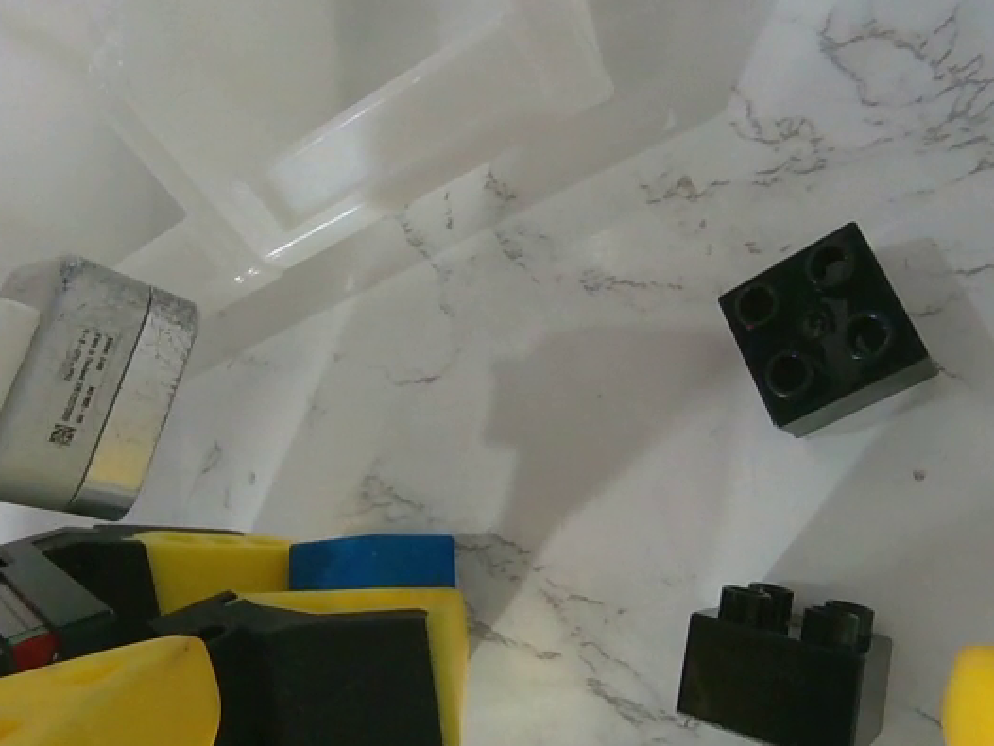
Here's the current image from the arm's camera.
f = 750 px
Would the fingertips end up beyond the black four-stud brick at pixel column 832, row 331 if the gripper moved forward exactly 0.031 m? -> no
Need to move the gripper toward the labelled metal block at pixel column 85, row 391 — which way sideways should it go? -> left
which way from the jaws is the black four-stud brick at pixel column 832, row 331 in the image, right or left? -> right
